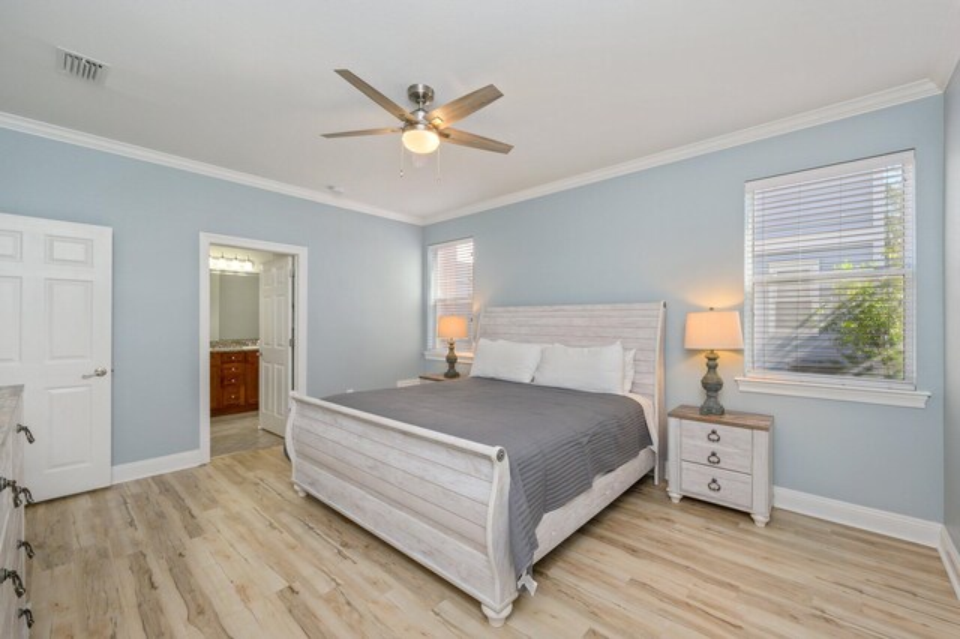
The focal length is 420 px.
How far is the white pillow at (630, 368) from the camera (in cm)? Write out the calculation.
Edge pixels: (630, 349), (629, 393)
Actual span ≈ 36.7 cm
Apparent span = √((630 − 629)² + (393 − 349)²) = 44 px
Distance from the camera = focal length × actual span / apparent span = 420 × 36.7 / 44 = 350.3 cm
